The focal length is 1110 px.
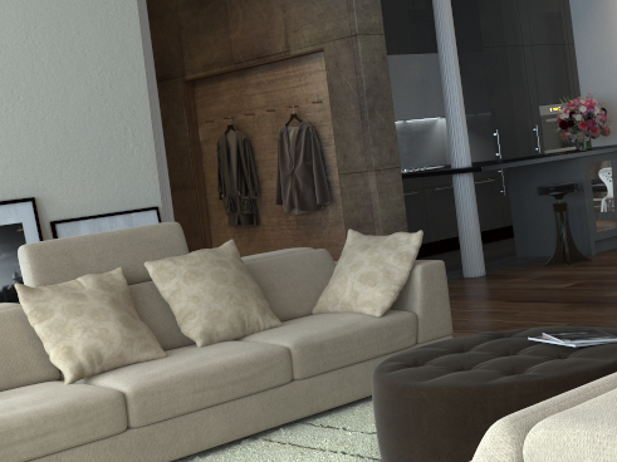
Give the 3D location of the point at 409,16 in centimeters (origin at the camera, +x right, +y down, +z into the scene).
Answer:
(110, -236, 1215)

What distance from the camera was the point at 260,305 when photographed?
17.4 ft

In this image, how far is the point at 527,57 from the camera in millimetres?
12732

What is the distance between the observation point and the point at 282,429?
4895 mm

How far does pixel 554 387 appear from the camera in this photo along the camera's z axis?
363 cm

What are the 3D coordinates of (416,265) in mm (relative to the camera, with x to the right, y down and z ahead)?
(528, 169, 5449)

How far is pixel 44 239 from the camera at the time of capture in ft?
21.7

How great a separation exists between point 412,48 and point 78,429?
8.56 m

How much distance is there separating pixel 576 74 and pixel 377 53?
5785mm

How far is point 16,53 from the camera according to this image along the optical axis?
654 cm

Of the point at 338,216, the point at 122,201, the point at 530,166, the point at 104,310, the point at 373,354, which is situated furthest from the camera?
the point at 530,166

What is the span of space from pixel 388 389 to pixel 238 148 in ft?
19.0

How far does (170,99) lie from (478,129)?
391 centimetres

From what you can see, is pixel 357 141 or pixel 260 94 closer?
pixel 357 141

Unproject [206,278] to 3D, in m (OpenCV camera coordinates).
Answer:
(-0.46, 0.21, 5.21)

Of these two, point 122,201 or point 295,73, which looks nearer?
point 122,201

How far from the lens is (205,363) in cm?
472

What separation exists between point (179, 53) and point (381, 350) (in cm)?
542

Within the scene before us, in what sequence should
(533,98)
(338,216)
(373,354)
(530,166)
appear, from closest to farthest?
(373,354) < (338,216) < (530,166) < (533,98)

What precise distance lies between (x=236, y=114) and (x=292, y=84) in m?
0.82

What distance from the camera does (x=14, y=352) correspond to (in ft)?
15.6

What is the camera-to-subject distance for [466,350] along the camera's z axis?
14.4 feet

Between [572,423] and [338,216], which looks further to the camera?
[338,216]
